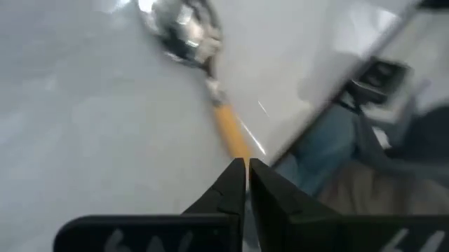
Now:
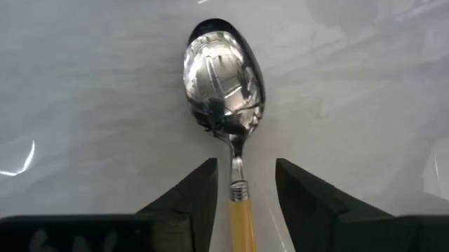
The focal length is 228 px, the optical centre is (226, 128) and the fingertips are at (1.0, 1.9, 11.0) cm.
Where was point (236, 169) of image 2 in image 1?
[213, 89]
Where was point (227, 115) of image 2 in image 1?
[195, 47]
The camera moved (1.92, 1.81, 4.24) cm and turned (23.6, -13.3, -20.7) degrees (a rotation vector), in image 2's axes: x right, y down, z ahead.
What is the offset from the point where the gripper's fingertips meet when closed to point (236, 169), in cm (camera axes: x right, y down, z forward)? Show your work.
In image 1: (213, 89)
Lens distortion: small
Without the rotation = (213, 89) rotated by (-23.6, 13.3, 20.7) degrees = (264, 191)
Shift in x = 264 − 236 = 28 px
Pixels from centre = 264 − 226 = 38 px
Depth = (focal length × move right − pixels from centre × move ahead) ÷ shift = (228 × 1.92 − 38 × 4.24) ÷ 28 = (437.76 − 161.12) ÷ 28 = 276.64 ÷ 28 = 9.9 cm
Right of the camera = (x − centre x) × depth ÷ focal length = (236 − 226) × 9.9 ÷ 228 = 0.4 cm
Down from the camera = (y − centre y) × depth ÷ focal length = (169 − 128) × 9.9 ÷ 228 = 1.8 cm
Offset = (right, down, depth) − fingertips = (0.4, 1.8, 9.9) − (1.0, 1.9, 11.0) = (-0.6, -0.1, -1.1) cm
Between the fingers? yes
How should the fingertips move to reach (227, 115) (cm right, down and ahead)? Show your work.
In image 1: (195, 47)
Lens distortion: small
Without the rotation = (195, 47) rotated by (-23.6, 13.3, 20.7) degrees = (261, 146)
Shift in x = 261 − 227 = 34 px
Pixels from centre = 261 − 226 = 35 px
Depth = (focal length × move right − pixels from centre × move ahead) ÷ shift = (228 × 1.92 − 35 × 4.24) ÷ 34 = (437.76 − 148.4) ÷ 34 = 289.36 ÷ 34 = 8.5 cm
Right of the camera = (x − centre x) × depth ÷ focal length = (227 − 226) × 8.5 ÷ 228 = 0.0 cm
Down from the camera = (y − centre y) × depth ÷ focal length = (115 − 128) × 8.5 ÷ 228 = -0.5 cm
Offset = (right, down, depth) − fingertips = (0.0, -0.5, 8.5) − (1.0, 1.9, 11.0) = (-1.0, -2.4, -2.5) cm
Between the fingers? no
